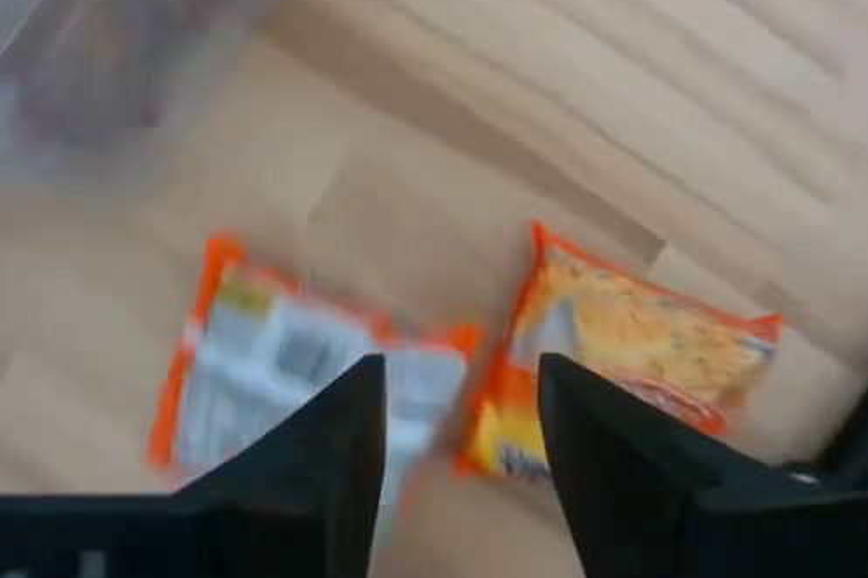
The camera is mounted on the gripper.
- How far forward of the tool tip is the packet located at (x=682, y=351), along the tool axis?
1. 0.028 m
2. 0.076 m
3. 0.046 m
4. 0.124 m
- 4.
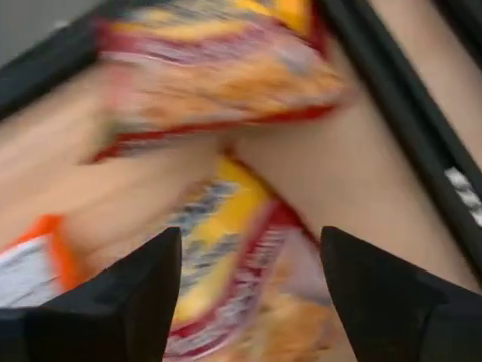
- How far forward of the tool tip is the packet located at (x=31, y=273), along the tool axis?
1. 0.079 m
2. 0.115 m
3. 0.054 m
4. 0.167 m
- 1.
